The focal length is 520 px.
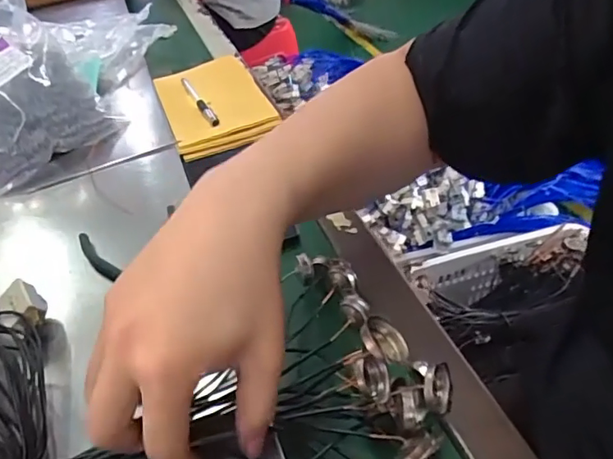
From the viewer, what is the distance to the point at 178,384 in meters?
0.229

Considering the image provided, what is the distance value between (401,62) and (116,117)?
0.383 metres

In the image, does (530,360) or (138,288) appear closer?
(138,288)

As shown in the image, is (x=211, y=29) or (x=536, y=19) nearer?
(x=536, y=19)

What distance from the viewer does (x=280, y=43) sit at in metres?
1.704

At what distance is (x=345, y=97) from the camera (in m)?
0.366

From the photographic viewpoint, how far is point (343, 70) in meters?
1.566

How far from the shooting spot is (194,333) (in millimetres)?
233

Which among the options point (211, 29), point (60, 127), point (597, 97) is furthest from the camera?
point (211, 29)

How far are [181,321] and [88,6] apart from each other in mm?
989

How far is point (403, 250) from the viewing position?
43.71 inches

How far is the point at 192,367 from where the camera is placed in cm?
23.2

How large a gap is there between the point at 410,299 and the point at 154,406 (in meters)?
0.249

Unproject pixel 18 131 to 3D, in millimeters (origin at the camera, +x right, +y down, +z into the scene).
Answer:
(-327, -112, 559)

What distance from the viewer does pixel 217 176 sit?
0.922 feet

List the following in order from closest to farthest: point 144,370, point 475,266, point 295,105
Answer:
point 144,370, point 475,266, point 295,105

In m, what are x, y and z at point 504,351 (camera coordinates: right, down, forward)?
(0.322, 0.203, 0.916)

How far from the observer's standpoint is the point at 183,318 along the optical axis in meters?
0.234

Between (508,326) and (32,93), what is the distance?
77.6cm

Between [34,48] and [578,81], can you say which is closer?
[578,81]

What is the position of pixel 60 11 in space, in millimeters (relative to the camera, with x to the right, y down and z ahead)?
(-488, -433, 990)

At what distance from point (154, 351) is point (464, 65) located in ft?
0.848
